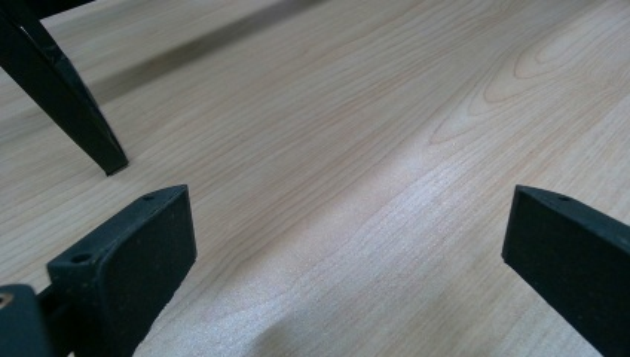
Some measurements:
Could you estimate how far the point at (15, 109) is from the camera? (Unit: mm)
Roughly 245 mm from the viewpoint.
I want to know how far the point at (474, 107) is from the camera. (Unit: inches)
Approximately 6.8 in.
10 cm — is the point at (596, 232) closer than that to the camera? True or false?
true
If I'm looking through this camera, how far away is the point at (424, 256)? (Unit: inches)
The camera is 4.8 in from the point at (424, 256).
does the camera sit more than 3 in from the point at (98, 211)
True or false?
true
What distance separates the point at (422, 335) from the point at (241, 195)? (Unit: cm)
I get 9.8 cm.
